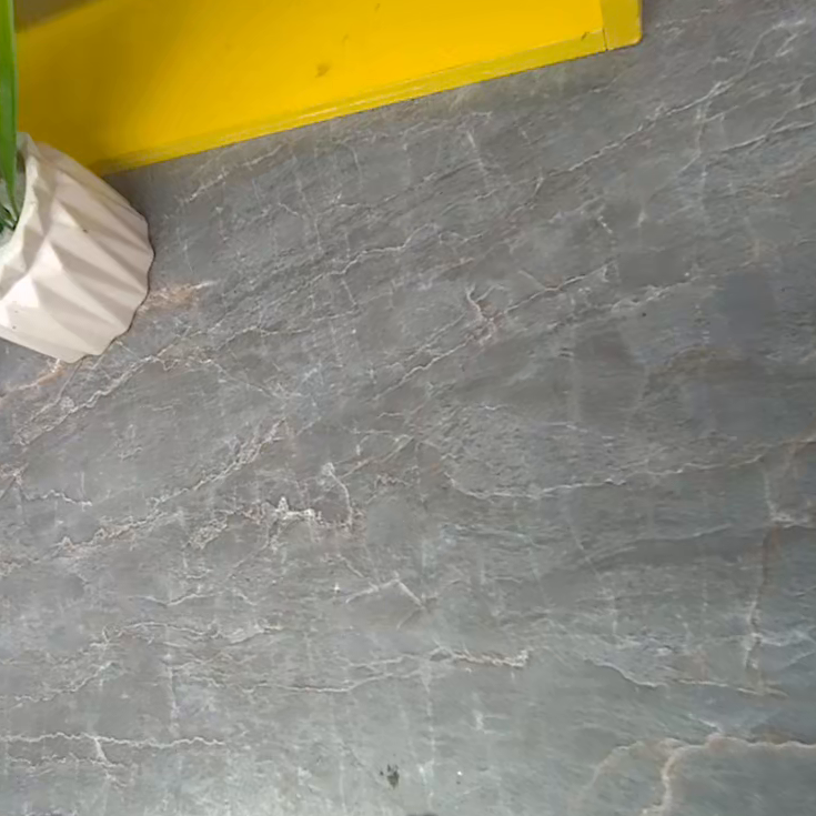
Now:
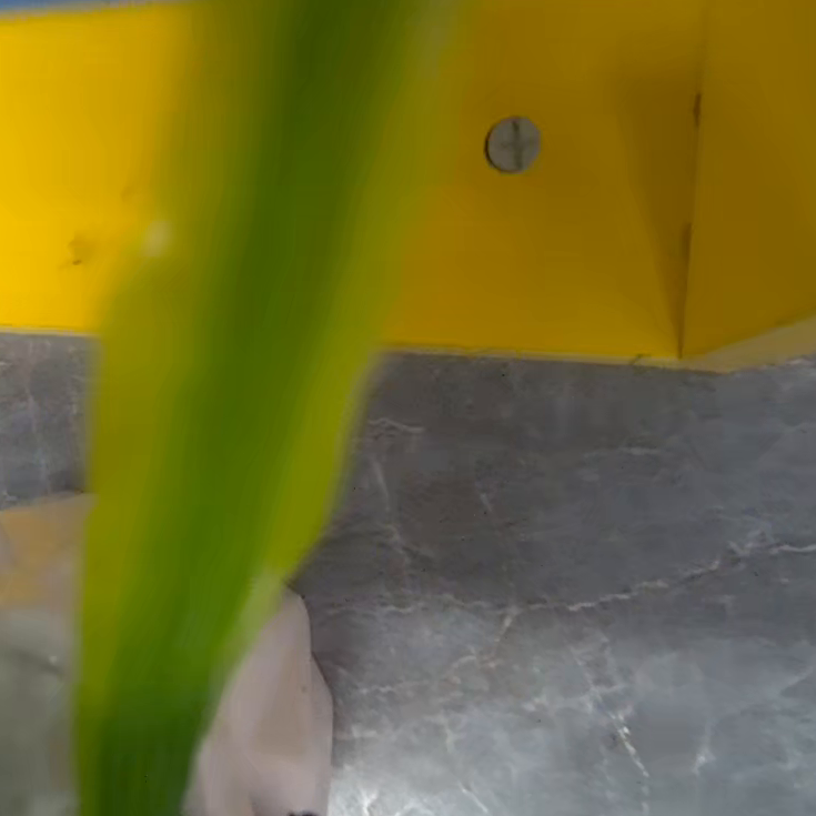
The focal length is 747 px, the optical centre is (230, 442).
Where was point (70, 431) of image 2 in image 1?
[313, 165]
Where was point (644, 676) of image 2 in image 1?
[609, 189]
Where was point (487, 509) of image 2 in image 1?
[526, 137]
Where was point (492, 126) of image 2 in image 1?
out of view
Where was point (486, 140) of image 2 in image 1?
out of view
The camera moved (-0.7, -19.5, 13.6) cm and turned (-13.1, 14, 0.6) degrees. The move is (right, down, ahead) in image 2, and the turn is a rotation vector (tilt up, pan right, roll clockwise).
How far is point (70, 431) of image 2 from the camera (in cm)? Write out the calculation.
Same point in image 1: (313, 165)
Lens distortion: small, but non-square pixels can throw off triangulation
Depth ≈ 17.6 cm
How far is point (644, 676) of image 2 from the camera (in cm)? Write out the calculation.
Same point in image 1: (609, 189)
Lens distortion: small, but non-square pixels can throw off triangulation
Depth ≈ 14.1 cm
